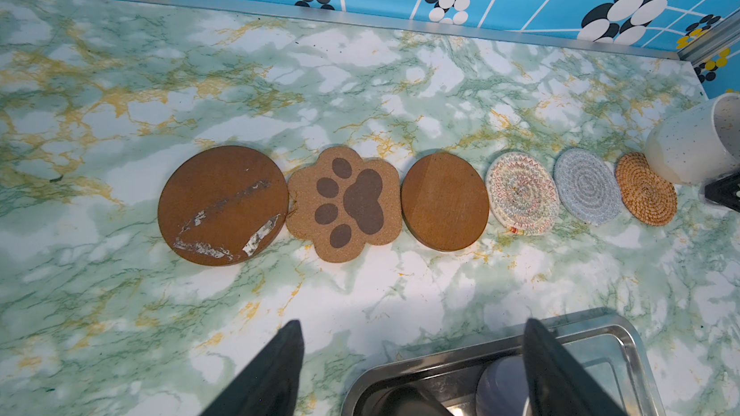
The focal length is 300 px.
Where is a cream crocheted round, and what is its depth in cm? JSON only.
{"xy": [523, 193], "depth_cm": 39.1}
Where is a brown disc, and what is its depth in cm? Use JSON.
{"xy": [222, 204], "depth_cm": 29.2}
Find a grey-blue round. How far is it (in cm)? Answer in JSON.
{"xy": [586, 185], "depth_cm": 42.3}
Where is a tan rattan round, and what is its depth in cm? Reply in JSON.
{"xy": [645, 195], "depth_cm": 45.2}
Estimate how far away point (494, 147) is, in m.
0.411
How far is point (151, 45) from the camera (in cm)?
33.3
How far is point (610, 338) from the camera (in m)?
0.357
